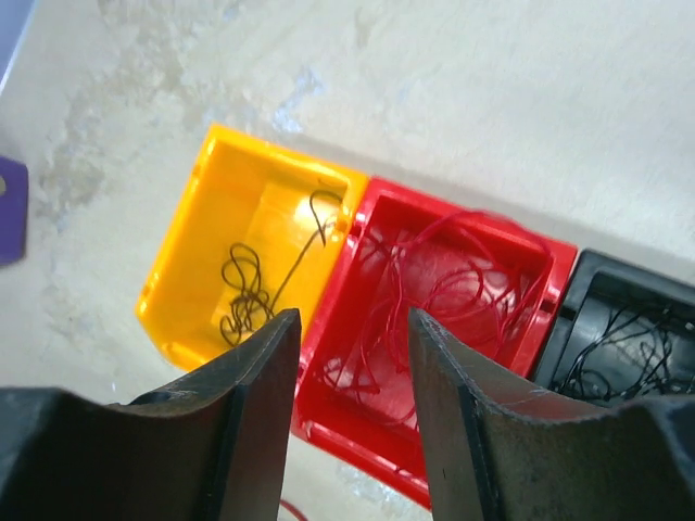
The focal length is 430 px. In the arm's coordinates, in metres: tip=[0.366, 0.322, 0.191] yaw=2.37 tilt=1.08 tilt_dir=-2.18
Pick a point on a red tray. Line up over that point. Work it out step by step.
Red tray: pixel (353, 423)
Spot straight below the gripper: (421, 332)
Offset right in the image ≈ -0.045 m
Offset up in the image ≈ -0.064 m
Image right, in the arm's axes = (cos(yaw), sin(yaw)) = (cos(2.37), sin(2.37)) = (-0.717, 0.697)
Image up, in the arm's axes = (-sin(yaw), cos(yaw)) = (-0.697, -0.717)
Move = offset right × image right + offset up × image up = -0.045 × (-0.717, 0.697) + (-0.064) × (-0.697, -0.717) = (0.077, 0.015) m
Goal = tip + move = (0.366, 0.322) + (0.077, 0.015) = (0.443, 0.337) m
Length of the move = √(0.077² + 0.015²) = 0.078 m
Lined up to begin with (within 0.02 m)? 0.078 ≥ 0.02, so no
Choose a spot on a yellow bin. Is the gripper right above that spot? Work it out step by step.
Yellow bin: pixel (264, 217)
Spot straight below the gripper: (421, 332)
Offset right in the image ≈ -0.127 m
Offset up in the image ≈ 0.093 m
Image right, in the arm's axes = (cos(yaw), sin(yaw)) = (cos(2.37), sin(2.37)) = (-0.717, 0.697)
Image up, in the arm's axes = (-sin(yaw), cos(yaw)) = (-0.697, -0.717)
Move = offset right × image right + offset up × image up = -0.127 × (-0.717, 0.697) + 0.093 × (-0.697, -0.717) = (0.026, -0.155) m
Goal = tip + move = (0.366, 0.322) + (0.026, -0.155) = (0.392, 0.167) m
Length of the move = √(0.026² + (-0.155)²) = 0.157 m
Lined up (within 0.02 m)? 0.157 ≥ 0.02, so no
